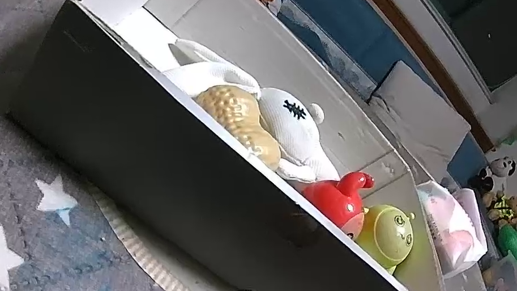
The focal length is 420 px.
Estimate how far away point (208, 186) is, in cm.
16.7
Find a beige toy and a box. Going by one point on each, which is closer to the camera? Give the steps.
Beige toy: pixel (233, 109), depth ≈ 23.3 cm
Box: pixel (94, 96), depth ≈ 14.7 cm
Compare the depths: 14.7 < 23.3
Closer to the camera: box
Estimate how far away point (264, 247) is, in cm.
18.6
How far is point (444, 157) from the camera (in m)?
2.006
